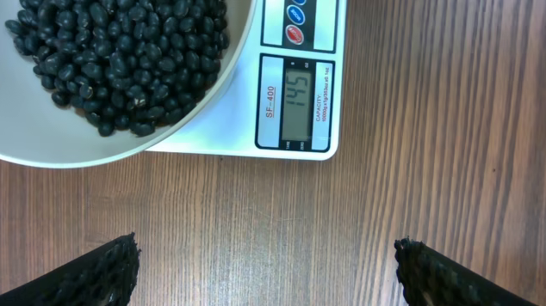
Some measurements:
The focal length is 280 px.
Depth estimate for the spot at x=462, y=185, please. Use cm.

Looks like 22.5 cm.

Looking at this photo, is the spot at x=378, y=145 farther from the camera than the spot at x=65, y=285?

yep

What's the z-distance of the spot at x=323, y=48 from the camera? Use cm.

Its depth is about 20.3 cm.

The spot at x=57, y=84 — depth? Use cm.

Depth: 16.8 cm.

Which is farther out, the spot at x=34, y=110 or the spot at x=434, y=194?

I think the spot at x=434, y=194.

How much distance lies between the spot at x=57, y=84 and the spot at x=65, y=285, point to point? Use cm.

Around 15.0 cm, point to point.

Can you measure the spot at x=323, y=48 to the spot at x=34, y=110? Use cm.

18.6 cm

